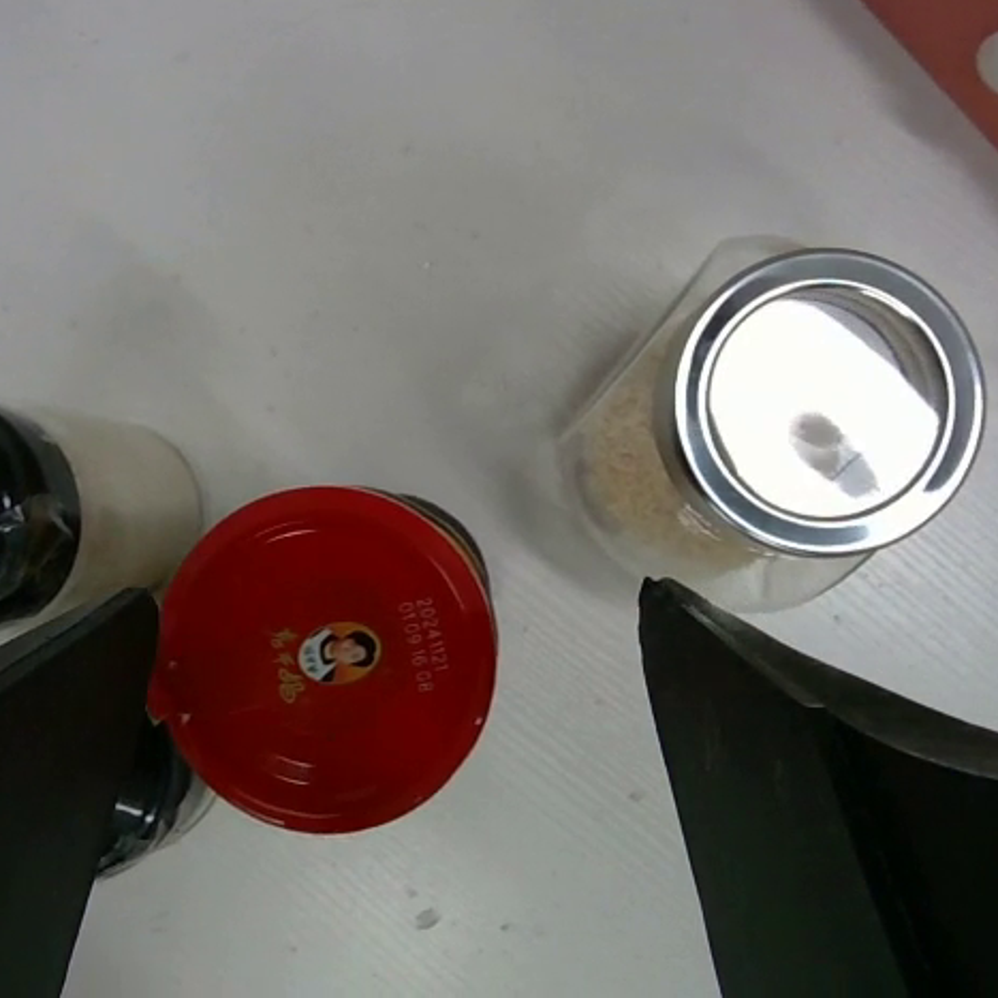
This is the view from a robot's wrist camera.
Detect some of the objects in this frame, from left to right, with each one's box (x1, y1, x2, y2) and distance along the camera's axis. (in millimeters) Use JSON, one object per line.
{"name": "glass jar", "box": [96, 720, 214, 878], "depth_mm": 184}
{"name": "jar with red lid", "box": [150, 487, 496, 833], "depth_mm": 157}
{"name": "glass jar", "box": [558, 237, 985, 613], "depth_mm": 186}

